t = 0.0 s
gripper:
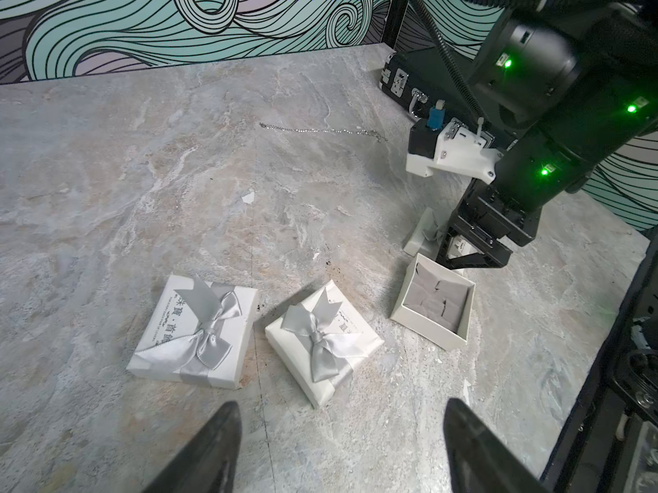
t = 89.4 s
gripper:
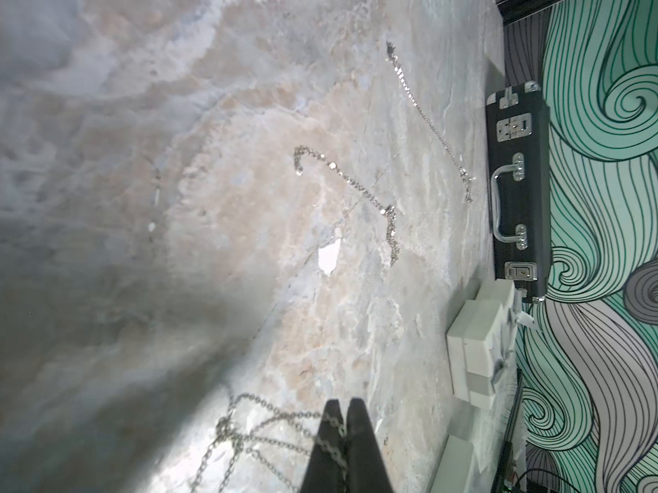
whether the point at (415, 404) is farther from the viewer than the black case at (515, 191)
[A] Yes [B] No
B
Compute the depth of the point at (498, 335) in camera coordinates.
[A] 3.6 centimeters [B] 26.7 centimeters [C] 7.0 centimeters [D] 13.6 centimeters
B
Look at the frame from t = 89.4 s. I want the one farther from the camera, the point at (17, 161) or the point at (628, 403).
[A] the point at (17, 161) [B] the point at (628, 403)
B
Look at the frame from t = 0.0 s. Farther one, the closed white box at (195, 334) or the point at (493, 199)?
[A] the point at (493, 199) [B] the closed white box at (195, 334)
A
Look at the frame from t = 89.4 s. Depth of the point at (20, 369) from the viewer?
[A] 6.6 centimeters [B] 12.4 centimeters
A
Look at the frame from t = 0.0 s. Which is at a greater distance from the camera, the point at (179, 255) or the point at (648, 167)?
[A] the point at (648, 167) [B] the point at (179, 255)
A
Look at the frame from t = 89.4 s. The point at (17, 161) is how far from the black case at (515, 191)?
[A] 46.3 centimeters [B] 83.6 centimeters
A
